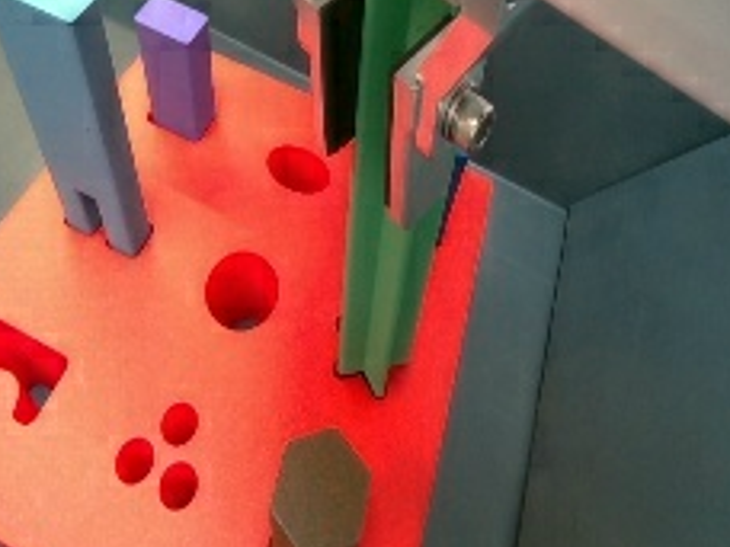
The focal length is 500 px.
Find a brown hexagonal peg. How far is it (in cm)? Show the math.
Location: (321, 497)
Edge pixels: (275, 510), (363, 523)
Size in the image = √((363 − 275)² + (523 − 510)²) = 89 px
Real size ≈ 2.8 cm
Distance = focal length × real size / size in the image = 500 × 2.8 / 89 = 15.7 cm
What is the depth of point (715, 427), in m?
0.220
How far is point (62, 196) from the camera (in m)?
0.238
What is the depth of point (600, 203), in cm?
35.0
